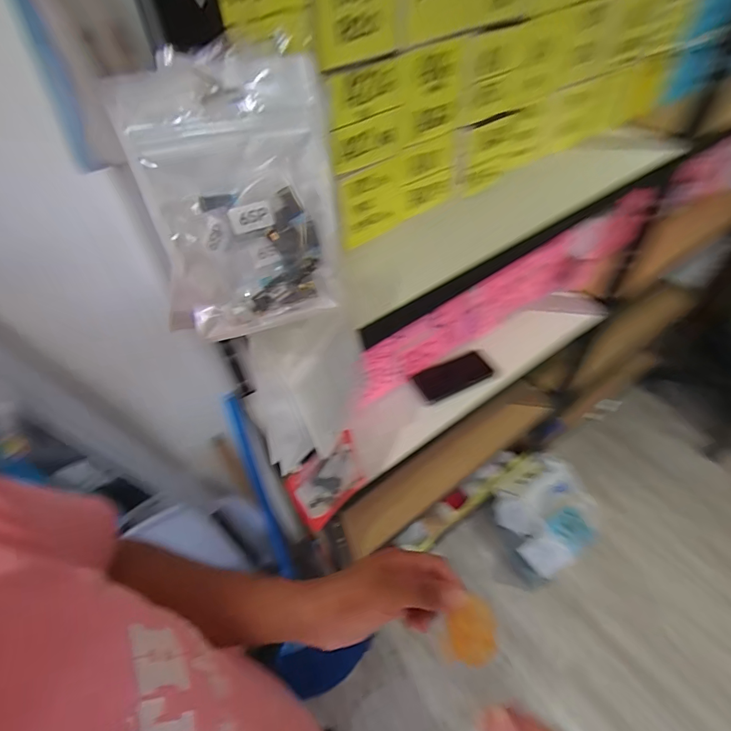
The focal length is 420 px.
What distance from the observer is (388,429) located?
77.2cm

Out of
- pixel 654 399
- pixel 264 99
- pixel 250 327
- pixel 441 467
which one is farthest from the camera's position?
pixel 654 399

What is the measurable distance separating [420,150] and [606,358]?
105.7 cm

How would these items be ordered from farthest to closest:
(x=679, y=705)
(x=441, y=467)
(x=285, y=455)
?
(x=679, y=705), (x=441, y=467), (x=285, y=455)

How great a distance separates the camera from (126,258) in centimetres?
51.7

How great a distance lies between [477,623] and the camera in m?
0.33

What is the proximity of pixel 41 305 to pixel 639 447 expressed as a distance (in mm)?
1940

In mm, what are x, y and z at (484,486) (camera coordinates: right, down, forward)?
(382, 391, 1348)

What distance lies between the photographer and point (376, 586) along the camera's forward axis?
14.36 inches

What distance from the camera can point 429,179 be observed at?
552mm

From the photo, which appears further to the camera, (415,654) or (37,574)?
(415,654)

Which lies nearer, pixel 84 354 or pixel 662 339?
pixel 84 354

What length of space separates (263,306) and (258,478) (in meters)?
0.76

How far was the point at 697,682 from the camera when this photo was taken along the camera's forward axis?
1.21 m

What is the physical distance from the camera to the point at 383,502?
1.03 m

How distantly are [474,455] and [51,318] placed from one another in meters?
0.92

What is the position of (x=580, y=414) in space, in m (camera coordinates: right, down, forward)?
(0.792, 0.179, 1.540)

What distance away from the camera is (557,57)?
0.55 meters

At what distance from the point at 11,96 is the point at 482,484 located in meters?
1.35

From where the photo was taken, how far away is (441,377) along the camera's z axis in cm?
85.8

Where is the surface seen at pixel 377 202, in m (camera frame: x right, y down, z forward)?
(0.015, -0.198, 0.509)

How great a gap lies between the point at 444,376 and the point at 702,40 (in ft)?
2.32

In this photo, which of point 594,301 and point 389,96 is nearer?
point 389,96
